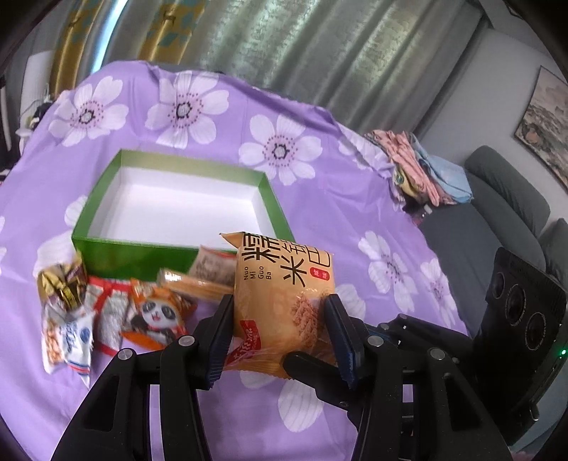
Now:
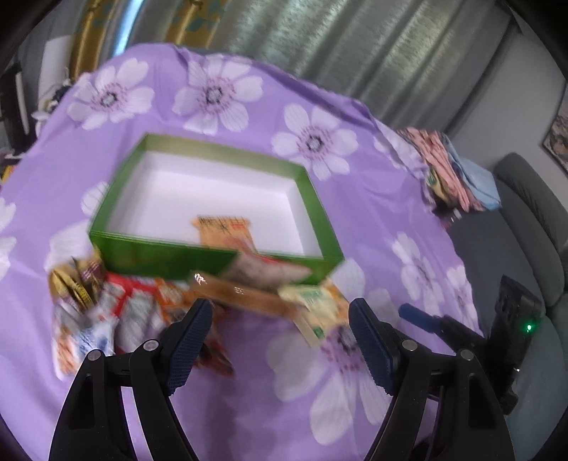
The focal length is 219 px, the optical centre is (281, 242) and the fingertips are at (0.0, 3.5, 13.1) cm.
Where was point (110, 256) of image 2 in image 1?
[90, 260]
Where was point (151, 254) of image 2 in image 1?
[126, 255]
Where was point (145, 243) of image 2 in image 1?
[120, 244]
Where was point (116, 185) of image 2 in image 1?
[95, 197]
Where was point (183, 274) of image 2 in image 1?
[153, 273]
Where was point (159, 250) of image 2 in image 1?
[134, 251]
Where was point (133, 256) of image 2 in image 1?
[110, 258]
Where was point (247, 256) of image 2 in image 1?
[207, 253]
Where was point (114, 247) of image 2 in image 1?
[94, 251]
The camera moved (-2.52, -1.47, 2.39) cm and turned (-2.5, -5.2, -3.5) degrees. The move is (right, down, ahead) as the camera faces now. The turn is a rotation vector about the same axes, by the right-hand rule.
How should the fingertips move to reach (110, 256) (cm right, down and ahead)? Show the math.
In image 1: (90, 260)
Lens distortion: too large to triangulate
Depth by eye ≈ 15.7 cm
Right of the camera ≈ -15.9 cm
Down from the camera ≈ 1.3 cm
From the fingertips = (right, down, depth) - fingertips = (-15.9, 1.3, 15.7) - (0.0, 3.5, 13.1) = (-15.9, -2.2, 2.6) cm
If I closed now, would that point be between the fingertips? no
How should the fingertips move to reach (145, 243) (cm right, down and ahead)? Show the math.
In image 1: (120, 244)
Lens distortion: too large to triangulate
Depth by eye ≈ 15.6 cm
Right of the camera ≈ -11.3 cm
Down from the camera ≈ 0.1 cm
From the fingertips = (right, down, depth) - fingertips = (-11.3, 0.1, 15.6) - (0.0, 3.5, 13.1) = (-11.3, -3.4, 2.5) cm
If I closed now, would that point be between the fingertips? no
